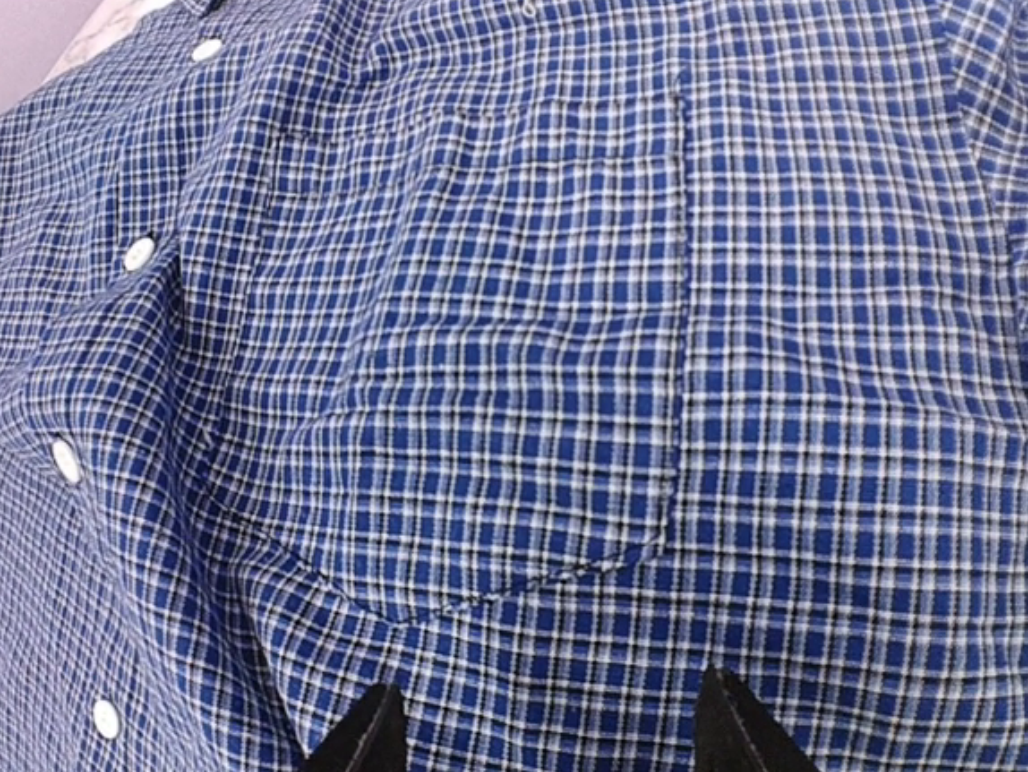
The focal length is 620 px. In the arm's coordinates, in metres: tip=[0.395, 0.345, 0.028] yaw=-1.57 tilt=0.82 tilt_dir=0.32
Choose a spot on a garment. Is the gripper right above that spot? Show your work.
Garment: at (525, 350)
Going straight down, the gripper lands at: (573, 695)
Gap right in the image: about -0.007 m
Gap up in the image: about 0.070 m
Image right, in the arm's axes = (cos(yaw), sin(yaw)) = (cos(-1.57), sin(-1.57)) = (0.001, -1.000)
Image up, in the arm's axes = (-sin(yaw), cos(yaw)) = (1.000, 0.001)
Move = gap right * image right + gap up * image up = -0.007 * (0.001, -1.000) + 0.070 * (1.000, 0.001) = (0.070, 0.007) m
New position = tip + move = (0.395, 0.345) + (0.070, 0.007) = (0.465, 0.352) m
Distance to move = sqrt(0.070^2 + 0.007^2) = 0.070 m
Lined up (within 0.02 m)? 0.070 >= 0.02, so no
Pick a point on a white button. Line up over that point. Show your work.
White button: at (63, 455)
Going straight down, the gripper lands at: (573, 695)
Gap right in the image: about -0.137 m
Gap up in the image: about 0.049 m
Image right, in the arm's axes = (cos(yaw), sin(yaw)) = (cos(-1.57), sin(-1.57)) = (0.001, -1.000)
Image up, in the arm's axes = (-sin(yaw), cos(yaw)) = (1.000, 0.001)
Move = gap right * image right + gap up * image up = -0.137 * (0.001, -1.000) + 0.049 * (1.000, 0.001) = (0.049, 0.137) m
New position = tip + move = (0.395, 0.345) + (0.049, 0.137) = (0.444, 0.482) m
Distance to move = sqrt(0.049^2 + 0.137^2) = 0.145 m
Already lined up (within 0.02 m)? 0.145 >= 0.02, so no
